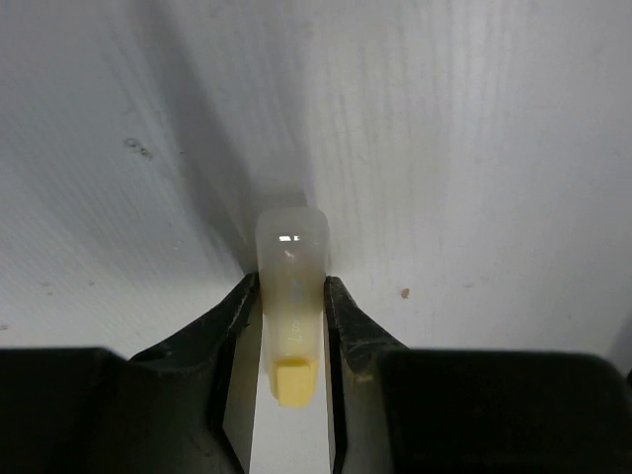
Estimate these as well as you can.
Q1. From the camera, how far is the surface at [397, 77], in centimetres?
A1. 11 centimetres

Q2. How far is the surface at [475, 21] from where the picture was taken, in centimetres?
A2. 10 centimetres

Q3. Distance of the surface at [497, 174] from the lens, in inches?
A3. 5 inches

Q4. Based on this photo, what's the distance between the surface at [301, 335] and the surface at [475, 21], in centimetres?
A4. 12 centimetres

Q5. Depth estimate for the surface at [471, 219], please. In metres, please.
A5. 0.15 metres

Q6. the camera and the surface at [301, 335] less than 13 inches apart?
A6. yep

